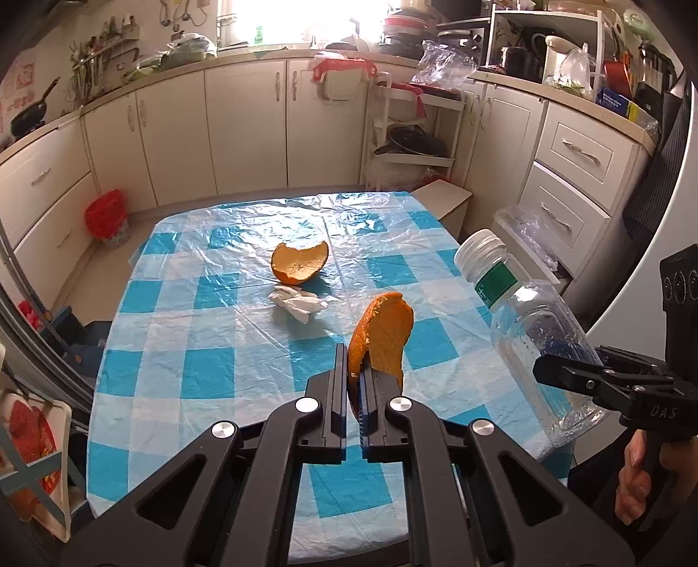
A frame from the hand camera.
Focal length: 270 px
- Give the depth of the spot at pixel x=296, y=184 relative to the camera.
- approximately 1.285m
- The spot at pixel x=345, y=288: how much farther than the spot at pixel x=423, y=373?
- approximately 0.079m
- Need depth of the spot at pixel x=348, y=497 from the camera.
- approximately 0.154m
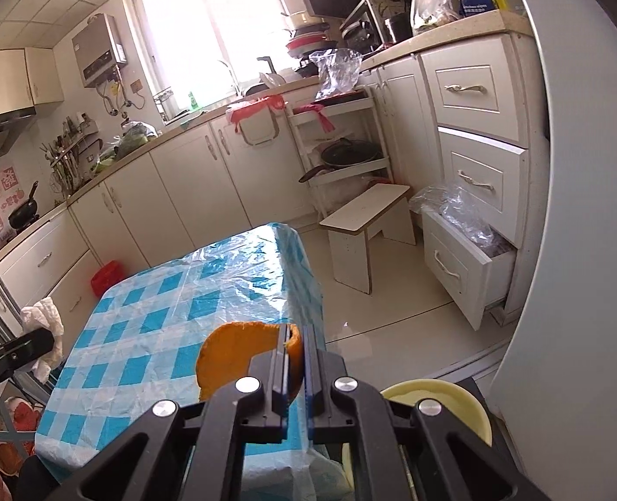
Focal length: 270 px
- Give the depth of the spot at pixel x=306, y=130 relative to the camera.
- approximately 1.105m
- The spot at pixel x=189, y=68: how much farther than the spot at pixel x=261, y=440?
- approximately 1.398m
- Need depth of the spot at pixel x=315, y=312 from the camera.
- approximately 0.680m
